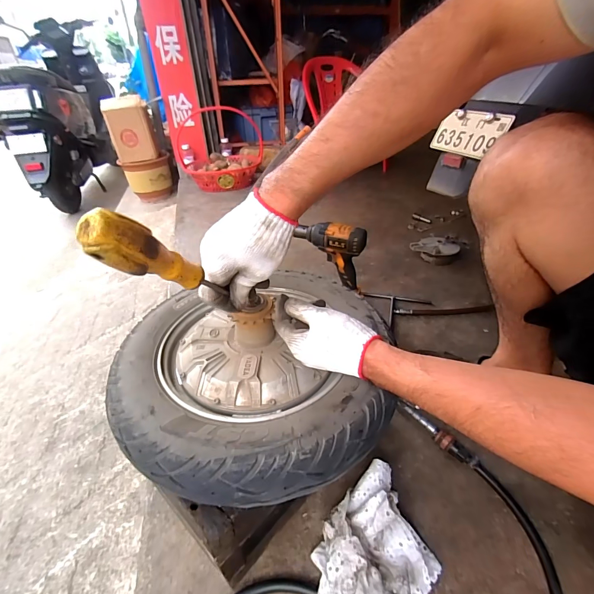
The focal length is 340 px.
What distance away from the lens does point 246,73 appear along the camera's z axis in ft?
7.417

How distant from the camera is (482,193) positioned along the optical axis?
372 millimetres

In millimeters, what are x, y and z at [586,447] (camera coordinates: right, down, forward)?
(187, 97, 218)

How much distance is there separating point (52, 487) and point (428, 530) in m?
0.624

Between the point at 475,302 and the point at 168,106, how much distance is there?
199.6 cm

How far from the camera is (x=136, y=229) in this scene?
225 millimetres

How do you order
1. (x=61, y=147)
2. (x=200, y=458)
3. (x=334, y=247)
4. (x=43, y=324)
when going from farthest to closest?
(x=61, y=147)
(x=43, y=324)
(x=334, y=247)
(x=200, y=458)

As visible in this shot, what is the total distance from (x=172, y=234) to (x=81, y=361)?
0.741 metres

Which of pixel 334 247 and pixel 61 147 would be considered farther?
pixel 61 147

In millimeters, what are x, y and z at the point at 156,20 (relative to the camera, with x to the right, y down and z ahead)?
(-769, -1515, 1850)

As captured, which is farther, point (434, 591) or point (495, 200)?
point (434, 591)

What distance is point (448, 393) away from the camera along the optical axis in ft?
0.974

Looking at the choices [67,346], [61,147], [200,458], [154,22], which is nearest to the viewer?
[200,458]

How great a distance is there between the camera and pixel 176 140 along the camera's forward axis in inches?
80.00

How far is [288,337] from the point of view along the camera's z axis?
1.345ft

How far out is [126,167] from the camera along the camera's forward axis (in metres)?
1.999

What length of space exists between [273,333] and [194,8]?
7.376ft

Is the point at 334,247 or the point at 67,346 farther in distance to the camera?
the point at 67,346

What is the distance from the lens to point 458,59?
0.280m

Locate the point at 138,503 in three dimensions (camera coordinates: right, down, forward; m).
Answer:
(-0.253, 0.330, 0.539)

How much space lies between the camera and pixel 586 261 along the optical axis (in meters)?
0.338

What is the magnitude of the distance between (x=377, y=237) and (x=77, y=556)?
121.6 centimetres
